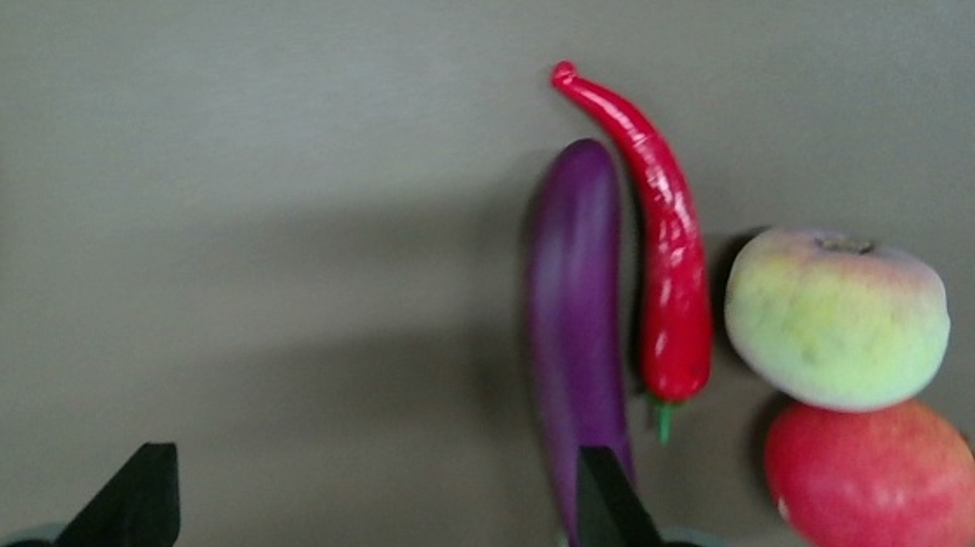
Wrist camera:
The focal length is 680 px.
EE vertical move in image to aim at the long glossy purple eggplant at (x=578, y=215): Up.
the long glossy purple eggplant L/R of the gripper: Right.
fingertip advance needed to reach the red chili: 5.2 inches.
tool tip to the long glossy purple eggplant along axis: 4.9 inches.
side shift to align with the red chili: Right 4.8 inches.
